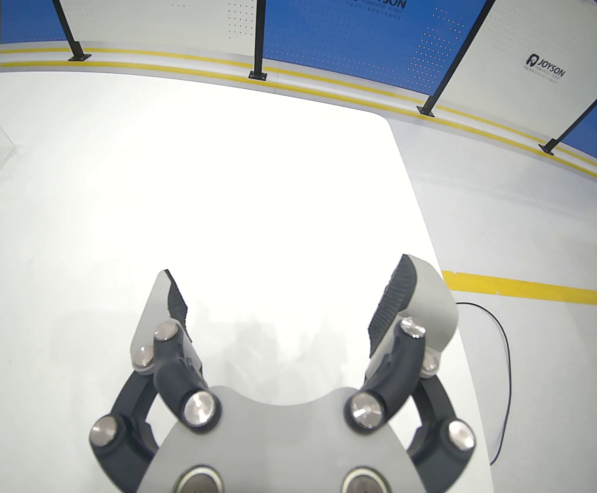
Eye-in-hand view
The range from the camera to pixel column 505, row 171 is 1.67 m.
The estimated distance from pixel column 426, row 148 to pixel column 240, row 478 is 2.00 m.
The scene depth at the black posts at column 259, row 38 is 1.58 m.
The distance between the lens and the yellow-edged floor strip at column 350, row 89 is 1.88 m.
Straight-line distance, the yellow-edged floor strip at column 350, row 89 to the black posts at column 259, row 38: 0.82 m.
Relative to the camera, pixel column 240, row 478 sits at a depth of 0.05 m.
Measured from the camera, the closer of pixel column 419, row 156 and pixel column 236, row 172 is pixel column 236, row 172.
